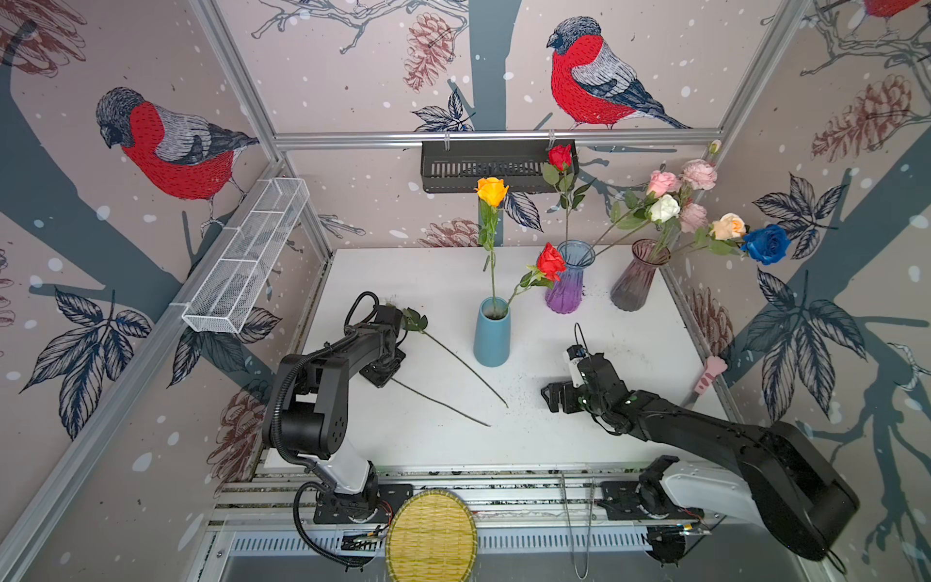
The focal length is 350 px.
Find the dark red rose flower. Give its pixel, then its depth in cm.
(558, 171), 87.0 cm
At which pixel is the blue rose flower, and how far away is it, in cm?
(767, 245), 64.2 cm
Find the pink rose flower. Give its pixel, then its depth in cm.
(660, 184), 77.5 cm
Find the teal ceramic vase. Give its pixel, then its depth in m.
(492, 336), 0.853 m
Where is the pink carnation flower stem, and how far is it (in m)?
(693, 217), 0.863 m
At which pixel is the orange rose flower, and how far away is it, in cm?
(490, 191), 73.3 cm
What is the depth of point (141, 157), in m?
0.614
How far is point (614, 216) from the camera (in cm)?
87.0
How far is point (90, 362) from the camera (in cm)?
52.2
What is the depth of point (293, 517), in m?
0.686
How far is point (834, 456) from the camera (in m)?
0.664
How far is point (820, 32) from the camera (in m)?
0.694
